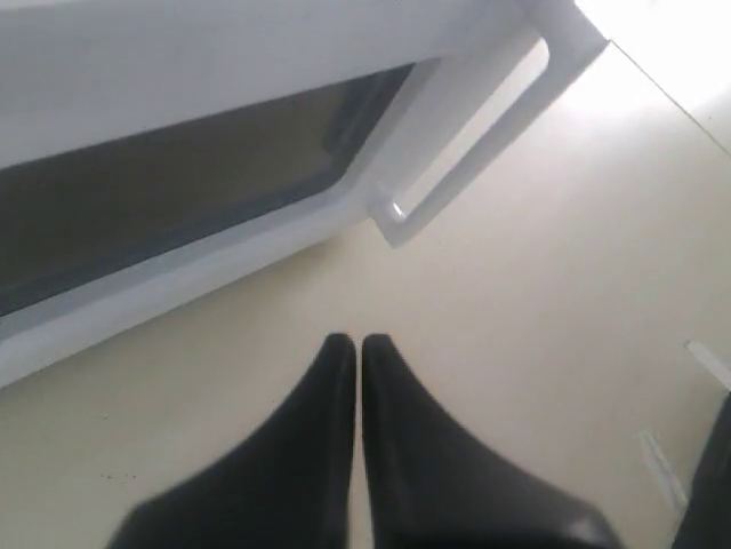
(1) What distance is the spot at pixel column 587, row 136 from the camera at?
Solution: 591 mm or so.
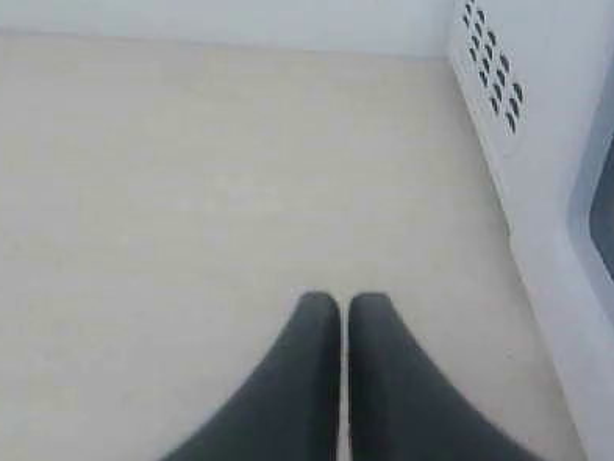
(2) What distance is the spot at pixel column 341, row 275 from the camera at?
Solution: 434 mm or so.
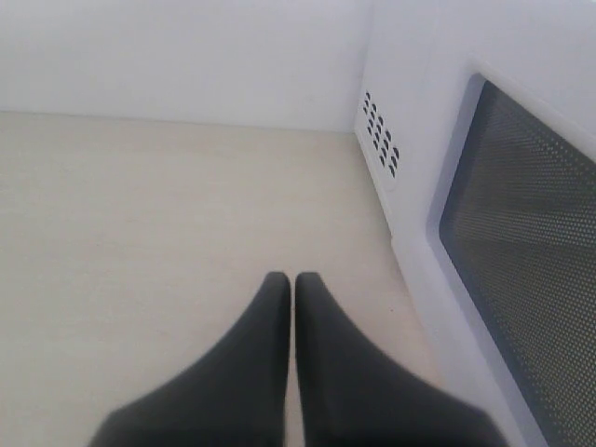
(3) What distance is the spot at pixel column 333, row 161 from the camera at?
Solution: 619 mm or so.
